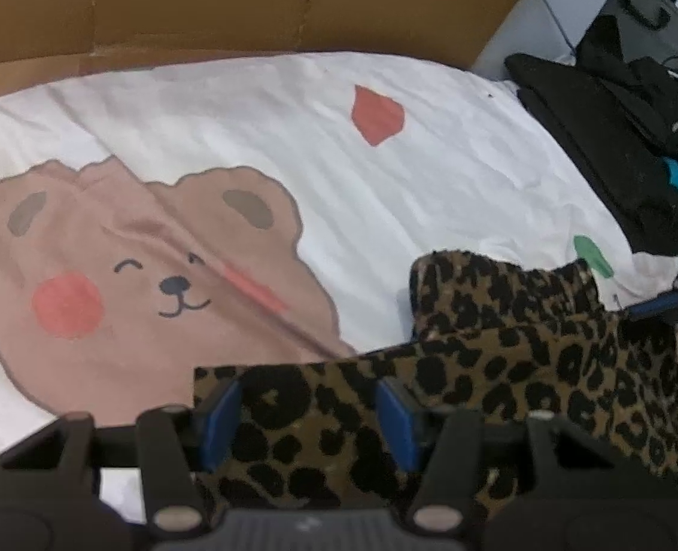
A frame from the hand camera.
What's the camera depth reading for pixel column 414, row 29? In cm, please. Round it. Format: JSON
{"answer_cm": 42}
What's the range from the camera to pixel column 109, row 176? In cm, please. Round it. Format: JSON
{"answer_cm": 23}
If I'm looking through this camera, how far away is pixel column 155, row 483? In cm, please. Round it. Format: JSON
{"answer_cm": 7}
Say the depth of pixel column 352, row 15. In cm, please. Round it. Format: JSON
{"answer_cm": 39}
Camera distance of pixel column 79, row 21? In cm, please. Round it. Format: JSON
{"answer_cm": 31}
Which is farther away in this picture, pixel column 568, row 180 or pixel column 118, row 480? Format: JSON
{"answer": "pixel column 568, row 180"}
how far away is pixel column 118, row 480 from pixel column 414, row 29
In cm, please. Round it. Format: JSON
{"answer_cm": 48}
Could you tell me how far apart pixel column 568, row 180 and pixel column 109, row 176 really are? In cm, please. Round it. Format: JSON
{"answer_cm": 42}
